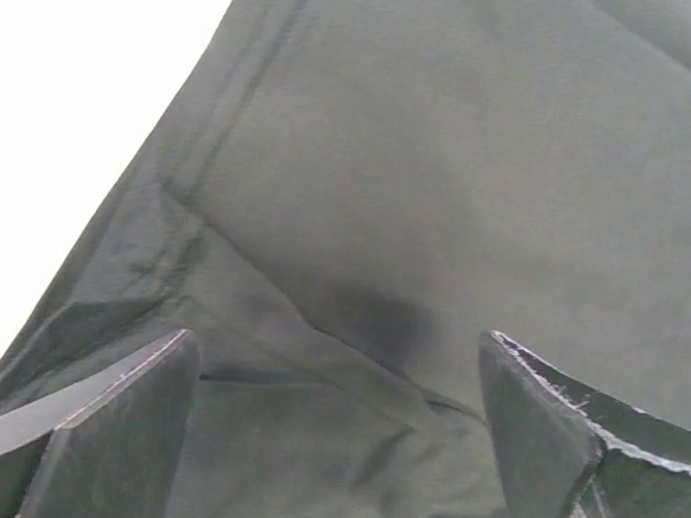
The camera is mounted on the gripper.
**Question:** How far off is pixel (x=266, y=25) from whoever took this picture? (Unit: inches) Tell me briefly.
**Answer:** Around 6.4in.

**Question:** How far off is pixel (x=321, y=89) from whoever took this picture? (Unit: inches) Tell me briefly.
**Answer:** Around 6.6in.

**Question:** How far off is pixel (x=336, y=28) from whoever took this picture? (Unit: inches) Tell me briefly.
**Answer:** Around 6.5in.

**Question:** How far off is pixel (x=13, y=67) from whoever took this picture? (Unit: inches) Tell me briefly.
**Answer:** Around 6.3in.

